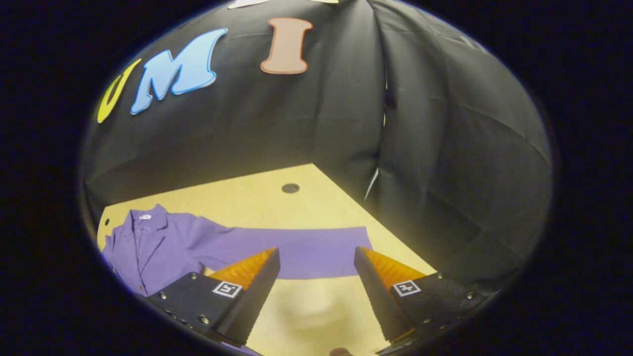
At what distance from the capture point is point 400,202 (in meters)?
0.582

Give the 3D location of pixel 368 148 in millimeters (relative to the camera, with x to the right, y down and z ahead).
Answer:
(213, -162, 631)

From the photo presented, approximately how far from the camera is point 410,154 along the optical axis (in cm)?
50.0

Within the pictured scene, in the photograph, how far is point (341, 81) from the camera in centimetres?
46.8

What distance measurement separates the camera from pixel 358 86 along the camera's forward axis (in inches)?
19.06

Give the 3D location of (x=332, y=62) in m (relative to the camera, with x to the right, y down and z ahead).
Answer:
(0.053, -0.498, 0.420)

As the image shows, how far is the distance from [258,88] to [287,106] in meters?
0.126

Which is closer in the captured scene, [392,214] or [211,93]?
[211,93]

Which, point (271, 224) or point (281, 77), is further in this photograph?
point (281, 77)

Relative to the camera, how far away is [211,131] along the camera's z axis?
41.1 cm

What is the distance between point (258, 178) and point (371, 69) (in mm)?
649

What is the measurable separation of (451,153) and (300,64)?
0.606 meters

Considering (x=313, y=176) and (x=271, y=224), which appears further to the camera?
(x=313, y=176)

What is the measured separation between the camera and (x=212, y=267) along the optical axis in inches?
8.18

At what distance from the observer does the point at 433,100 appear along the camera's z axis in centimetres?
35.5

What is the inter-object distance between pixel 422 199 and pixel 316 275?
1.624 ft

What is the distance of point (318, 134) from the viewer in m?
0.575

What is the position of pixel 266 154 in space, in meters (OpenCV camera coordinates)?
(-0.186, -0.116, 0.552)

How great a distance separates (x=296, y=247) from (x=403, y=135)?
539 mm

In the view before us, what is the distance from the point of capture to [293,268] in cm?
23.6

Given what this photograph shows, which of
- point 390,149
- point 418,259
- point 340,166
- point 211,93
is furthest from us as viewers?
point 340,166

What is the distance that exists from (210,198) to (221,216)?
0.118 meters

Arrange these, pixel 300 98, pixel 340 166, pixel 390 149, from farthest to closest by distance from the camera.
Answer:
pixel 340 166 > pixel 390 149 > pixel 300 98
